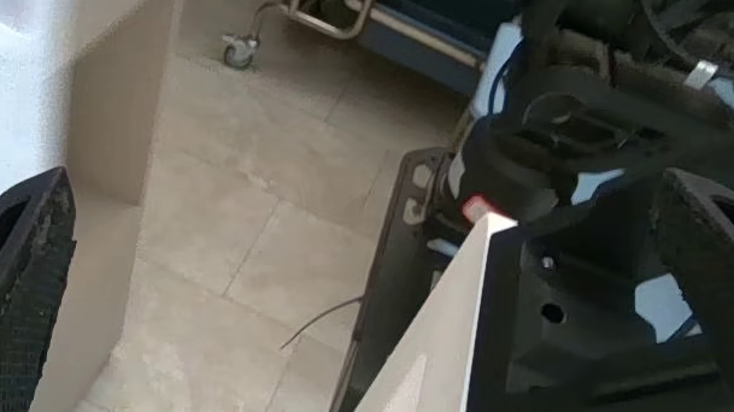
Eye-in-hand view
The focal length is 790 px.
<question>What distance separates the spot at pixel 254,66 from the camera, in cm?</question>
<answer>Somewhere near 204.4 centimeters.</answer>
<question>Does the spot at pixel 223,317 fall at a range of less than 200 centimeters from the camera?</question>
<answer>yes</answer>
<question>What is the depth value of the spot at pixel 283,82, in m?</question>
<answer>Roughly 2.052 meters.</answer>
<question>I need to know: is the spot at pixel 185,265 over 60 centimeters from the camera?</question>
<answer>yes</answer>
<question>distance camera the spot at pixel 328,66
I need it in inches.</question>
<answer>The camera is 84.9 inches from the spot at pixel 328,66.</answer>
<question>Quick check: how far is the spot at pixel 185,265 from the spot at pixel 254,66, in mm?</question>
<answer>My estimate is 690 millimeters.</answer>
